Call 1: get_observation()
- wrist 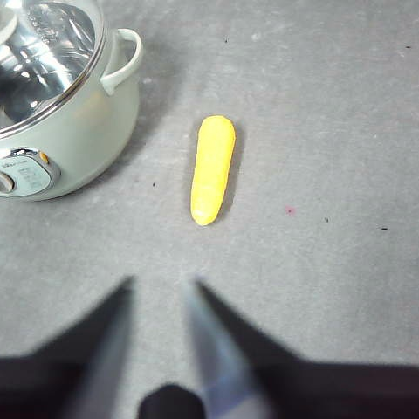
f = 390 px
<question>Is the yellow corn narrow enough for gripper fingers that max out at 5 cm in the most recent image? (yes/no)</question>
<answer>Yes</answer>
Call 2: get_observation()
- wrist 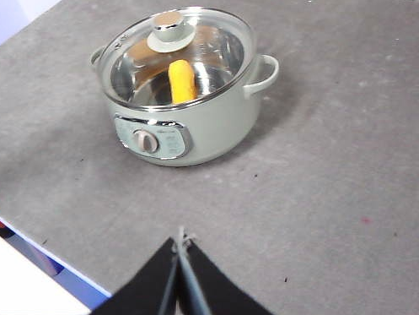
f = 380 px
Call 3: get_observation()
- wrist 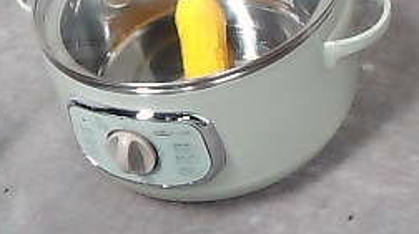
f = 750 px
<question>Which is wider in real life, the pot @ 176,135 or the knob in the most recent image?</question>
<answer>pot</answer>
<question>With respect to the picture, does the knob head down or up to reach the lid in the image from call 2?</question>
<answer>up</answer>
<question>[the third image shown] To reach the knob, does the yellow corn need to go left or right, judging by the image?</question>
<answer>left</answer>
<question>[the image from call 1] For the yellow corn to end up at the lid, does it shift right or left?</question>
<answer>left</answer>
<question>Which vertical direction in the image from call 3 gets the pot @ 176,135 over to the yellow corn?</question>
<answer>up</answer>
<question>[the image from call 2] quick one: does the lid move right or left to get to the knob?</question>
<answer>left</answer>
